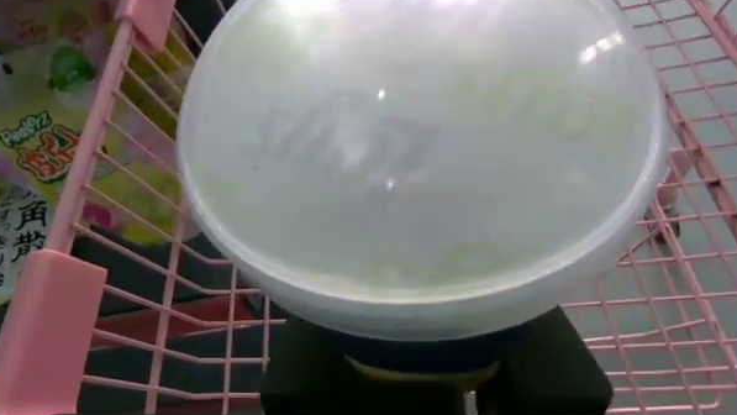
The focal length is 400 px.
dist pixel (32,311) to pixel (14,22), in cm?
33.3 cm.

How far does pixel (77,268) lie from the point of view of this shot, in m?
0.169 m.

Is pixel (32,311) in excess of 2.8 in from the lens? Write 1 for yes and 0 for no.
1

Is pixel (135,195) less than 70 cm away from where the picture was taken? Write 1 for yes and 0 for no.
1

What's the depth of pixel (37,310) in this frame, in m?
0.152 m.

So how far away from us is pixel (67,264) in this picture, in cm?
16.6 cm.

